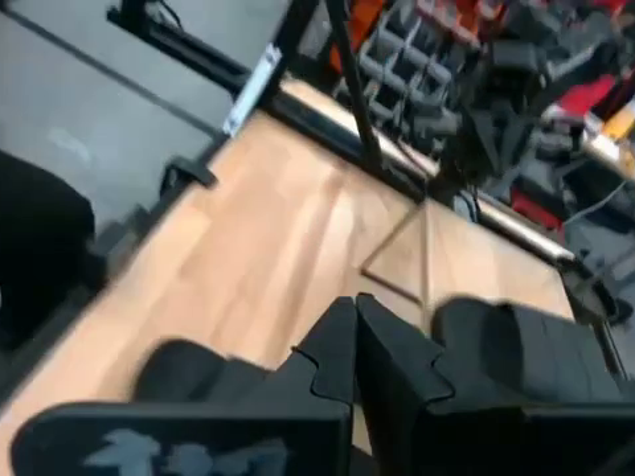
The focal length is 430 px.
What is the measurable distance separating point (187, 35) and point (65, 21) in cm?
161.3

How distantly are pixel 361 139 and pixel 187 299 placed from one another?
41.5 cm

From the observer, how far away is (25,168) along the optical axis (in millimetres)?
634

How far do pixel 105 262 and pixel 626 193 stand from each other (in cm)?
303.5

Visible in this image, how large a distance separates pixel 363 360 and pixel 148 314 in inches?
13.95

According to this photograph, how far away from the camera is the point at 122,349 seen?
0.365 meters

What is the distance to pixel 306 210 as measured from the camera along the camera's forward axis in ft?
1.965

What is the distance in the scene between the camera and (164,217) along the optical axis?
47.5cm

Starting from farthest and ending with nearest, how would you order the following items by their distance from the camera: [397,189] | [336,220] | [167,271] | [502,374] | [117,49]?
[117,49] → [397,189] → [336,220] → [167,271] → [502,374]

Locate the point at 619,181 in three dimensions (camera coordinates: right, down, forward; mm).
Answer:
(1654, -308, 2351)

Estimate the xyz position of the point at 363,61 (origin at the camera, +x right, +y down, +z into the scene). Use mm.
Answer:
(225, -875, 2124)

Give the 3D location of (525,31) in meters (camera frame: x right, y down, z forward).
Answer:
(0.216, -0.215, 0.446)

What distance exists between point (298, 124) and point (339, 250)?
0.248 metres

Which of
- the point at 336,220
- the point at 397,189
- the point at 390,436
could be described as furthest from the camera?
the point at 397,189

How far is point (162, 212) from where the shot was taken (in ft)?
1.573

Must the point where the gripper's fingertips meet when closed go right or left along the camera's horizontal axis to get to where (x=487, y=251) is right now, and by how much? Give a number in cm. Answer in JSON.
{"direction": "right", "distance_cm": 17.4}

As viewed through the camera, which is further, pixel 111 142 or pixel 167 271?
pixel 111 142

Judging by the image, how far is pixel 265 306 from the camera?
466 millimetres

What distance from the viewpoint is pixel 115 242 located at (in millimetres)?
367

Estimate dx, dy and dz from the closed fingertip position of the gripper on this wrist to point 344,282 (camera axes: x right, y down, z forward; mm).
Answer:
(25, 38, 439)

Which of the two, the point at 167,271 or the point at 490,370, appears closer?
the point at 490,370

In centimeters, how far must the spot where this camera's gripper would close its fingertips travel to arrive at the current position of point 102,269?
31.9

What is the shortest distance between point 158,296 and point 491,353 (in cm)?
29.9

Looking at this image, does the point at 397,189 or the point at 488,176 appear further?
the point at 397,189

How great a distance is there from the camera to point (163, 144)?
1.666 m

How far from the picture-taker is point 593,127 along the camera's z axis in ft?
7.281

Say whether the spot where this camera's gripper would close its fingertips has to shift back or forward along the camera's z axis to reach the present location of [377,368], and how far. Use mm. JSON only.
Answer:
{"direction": "back", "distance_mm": 29}
